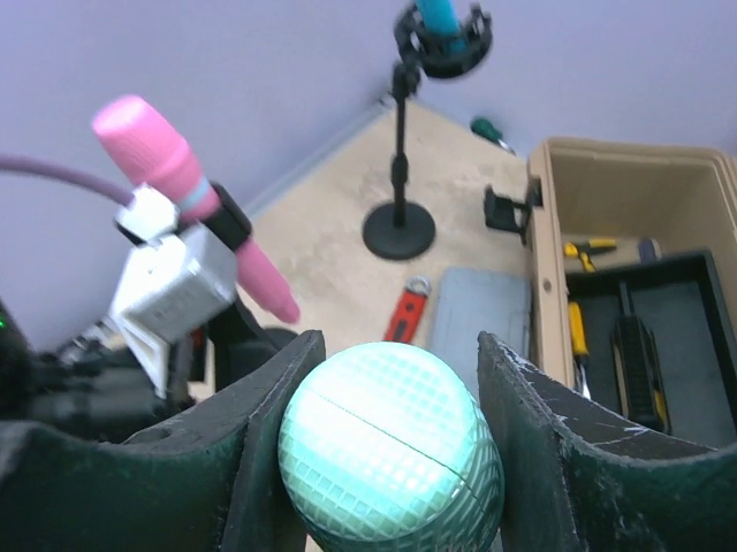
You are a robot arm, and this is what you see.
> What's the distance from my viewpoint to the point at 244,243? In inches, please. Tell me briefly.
Roughly 15.1 inches.
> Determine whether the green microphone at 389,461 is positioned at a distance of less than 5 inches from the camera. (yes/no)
Yes.
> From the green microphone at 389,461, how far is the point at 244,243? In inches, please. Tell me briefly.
12.6 inches
